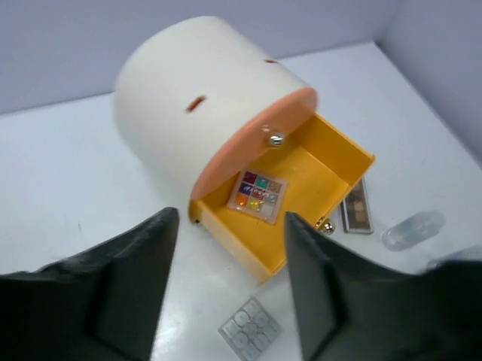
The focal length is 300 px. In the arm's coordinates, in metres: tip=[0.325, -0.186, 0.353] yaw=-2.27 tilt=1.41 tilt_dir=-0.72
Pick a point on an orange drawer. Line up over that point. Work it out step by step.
Orange drawer: pixel (316, 161)
Where the gripper would land: (205, 306)
Offset right in the picture ≈ 0.157 m
Offset up in the picture ≈ 0.205 m
Picture right, in the arm's axes = (cos(yaw), sin(yaw)) = (cos(-2.27), sin(-2.27)) = (-0.644, -0.765)
Picture up, in the arm's axes = (-sin(yaw), cos(yaw)) = (0.765, -0.644)
Move = offset right * picture right + offset up * picture up = 0.157 * (-0.644, -0.765) + 0.205 * (0.765, -0.644) = (0.056, -0.252) m
New position = tip + move = (0.325, -0.186) + (0.056, -0.252) = (0.381, -0.438) m
Length of the move = sqrt(0.056^2 + (-0.252)^2) = 0.258 m
Lined up before the move (within 0.02 m)? 0.258 >= 0.02, so no
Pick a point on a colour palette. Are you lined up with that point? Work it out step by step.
Colour palette: pixel (256, 194)
Where the gripper would land: (205, 306)
Offset right in the picture ≈ 0.058 m
Offset up in the picture ≈ 0.136 m
Picture right, in the arm's axes = (cos(yaw), sin(yaw)) = (cos(-2.27), sin(-2.27)) = (-0.644, -0.765)
Picture up, in the arm's axes = (-sin(yaw), cos(yaw)) = (0.765, -0.644)
Move = offset right * picture right + offset up * picture up = 0.058 * (-0.644, -0.765) + 0.136 * (0.765, -0.644) = (0.067, -0.132) m
New position = tip + move = (0.325, -0.186) + (0.067, -0.132) = (0.392, -0.318) m
Length of the move = sqrt(0.067^2 + (-0.132)^2) = 0.148 m
Lined up (within 0.02 m)? 0.148 >= 0.02, so no
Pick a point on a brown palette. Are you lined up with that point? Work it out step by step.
Brown palette: pixel (355, 213)
Where the gripper would land: (205, 306)
Offset right in the picture ≈ 0.262 m
Offset up in the picture ≈ 0.165 m
Picture right, in the arm's axes = (cos(yaw), sin(yaw)) = (cos(-2.27), sin(-2.27)) = (-0.644, -0.765)
Picture up, in the arm's axes = (-sin(yaw), cos(yaw)) = (0.765, -0.644)
Move = offset right * picture right + offset up * picture up = 0.262 * (-0.644, -0.765) + 0.165 * (0.765, -0.644) = (-0.043, -0.307) m
New position = tip + move = (0.325, -0.186) + (-0.043, -0.307) = (0.282, -0.493) m
Length of the move = sqrt((-0.043)^2 + (-0.307)^2) = 0.310 m
Lined up (within 0.02 m)? 0.310 >= 0.02, so no
